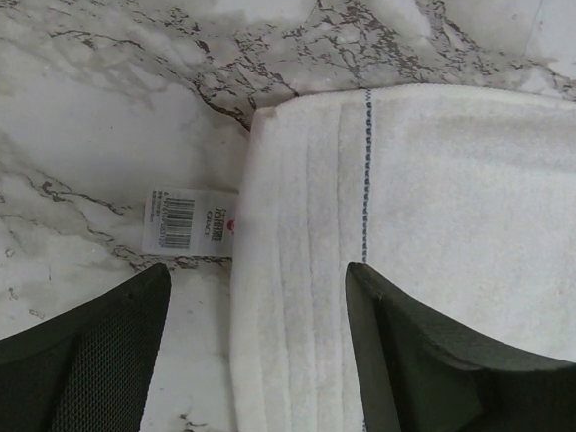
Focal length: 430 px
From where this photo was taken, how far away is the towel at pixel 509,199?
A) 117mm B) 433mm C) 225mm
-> C) 225mm
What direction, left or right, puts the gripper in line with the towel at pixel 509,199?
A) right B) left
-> A) right
